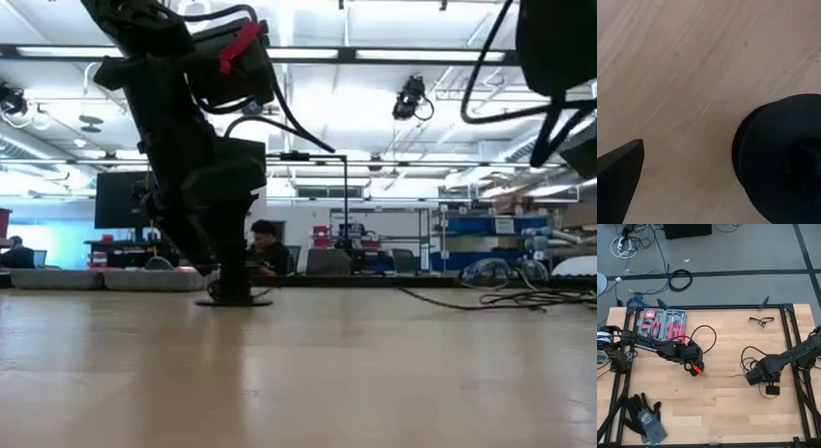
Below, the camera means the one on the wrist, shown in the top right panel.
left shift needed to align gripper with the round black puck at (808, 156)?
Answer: no
